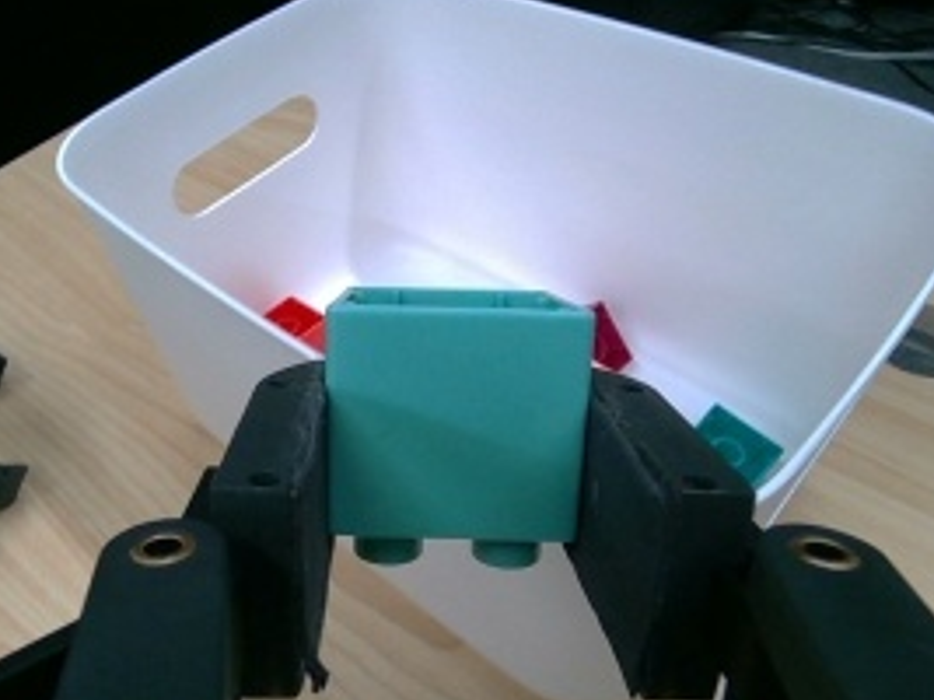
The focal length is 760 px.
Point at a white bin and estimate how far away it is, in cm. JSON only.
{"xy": [550, 148], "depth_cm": 32.8}
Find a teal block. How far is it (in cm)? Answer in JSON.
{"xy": [456, 362], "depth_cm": 9.7}
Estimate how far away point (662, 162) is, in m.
0.295
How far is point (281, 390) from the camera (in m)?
0.099
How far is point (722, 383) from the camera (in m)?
0.335
